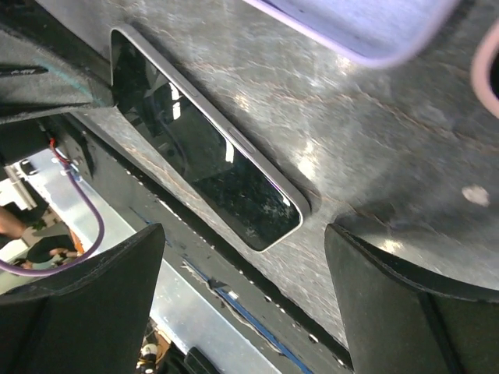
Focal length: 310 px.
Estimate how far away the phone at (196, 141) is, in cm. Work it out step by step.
Actual size ≈ 14.7 cm
Opposite edges: (111, 56), (289, 234)
Size in the image = √((289 - 111)² + (234 - 56)²) = 252 px
Distance = focal length · actual size / size in the image = 310 · 14.7 / 252 = 18.1 cm
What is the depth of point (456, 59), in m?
0.082
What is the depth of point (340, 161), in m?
0.125
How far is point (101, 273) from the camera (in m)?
0.087
